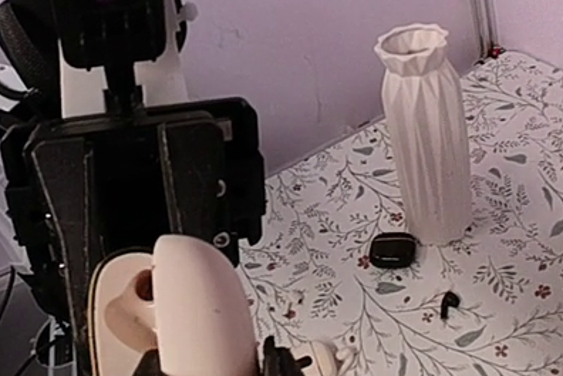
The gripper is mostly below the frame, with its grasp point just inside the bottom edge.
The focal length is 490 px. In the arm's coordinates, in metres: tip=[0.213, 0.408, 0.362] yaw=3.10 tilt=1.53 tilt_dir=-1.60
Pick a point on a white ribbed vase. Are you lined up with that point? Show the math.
White ribbed vase: at (422, 87)
Spot straight below the gripper: (217, 368)
Gap right in the picture ≈ 0.146 m
Gap up in the picture ≈ 0.310 m
Picture right, in the arm's axes = (cos(yaw), sin(yaw)) = (cos(3.10), sin(3.10)) = (-0.999, 0.042)
Picture up, in the arm's axes = (-sin(yaw), cos(yaw)) = (-0.042, -0.999)
Move = gap right × picture right + gap up × picture up = 0.146 × (-0.999, 0.042) + 0.310 × (-0.042, -0.999) = (-0.159, -0.304) m
Goal = tip + move = (0.213, 0.408) + (-0.159, -0.304) = (0.054, 0.104) m
Length of the move = √((-0.159)² + (-0.304)²) = 0.343 m
Lined up (within 0.02 m)? 0.343 ≥ 0.02, so no
